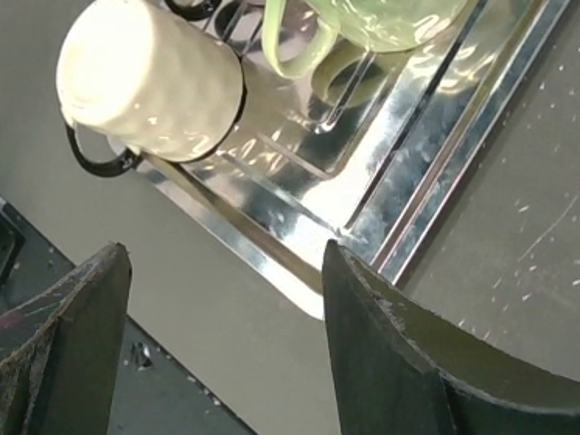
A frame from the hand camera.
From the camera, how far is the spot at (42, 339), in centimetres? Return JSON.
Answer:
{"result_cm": 8.6}
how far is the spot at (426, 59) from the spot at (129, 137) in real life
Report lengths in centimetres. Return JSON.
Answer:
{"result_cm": 17.6}
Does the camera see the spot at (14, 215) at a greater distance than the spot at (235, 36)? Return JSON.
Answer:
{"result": true}
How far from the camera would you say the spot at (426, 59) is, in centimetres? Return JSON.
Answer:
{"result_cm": 33.1}
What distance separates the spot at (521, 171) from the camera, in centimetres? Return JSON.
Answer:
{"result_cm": 30.0}
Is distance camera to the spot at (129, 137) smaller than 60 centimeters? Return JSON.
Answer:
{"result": true}
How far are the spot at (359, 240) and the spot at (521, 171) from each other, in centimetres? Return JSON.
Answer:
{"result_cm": 8.9}
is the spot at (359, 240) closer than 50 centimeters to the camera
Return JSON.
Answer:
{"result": true}
